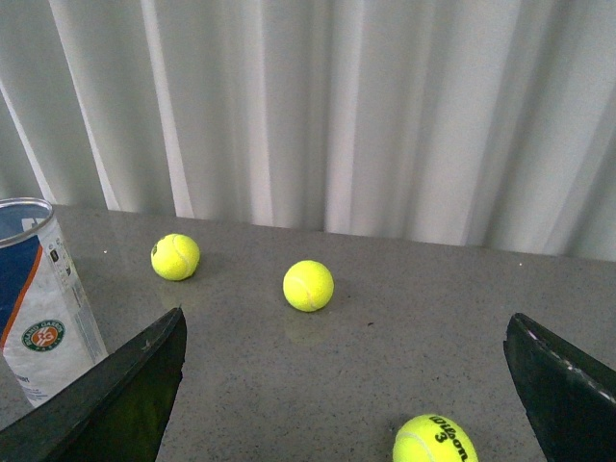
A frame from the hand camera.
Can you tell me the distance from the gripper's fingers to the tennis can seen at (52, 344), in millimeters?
316 millimeters
